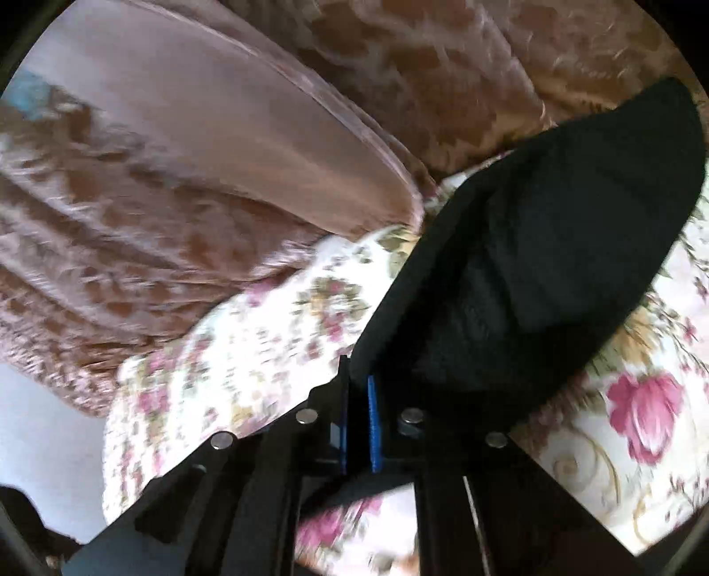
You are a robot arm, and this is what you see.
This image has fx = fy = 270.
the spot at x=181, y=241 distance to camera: 21.5 centimetres.
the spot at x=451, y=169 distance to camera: 24.0 centimetres.
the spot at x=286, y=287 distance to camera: 27.8 centimetres.
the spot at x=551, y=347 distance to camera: 10.3 centimetres.
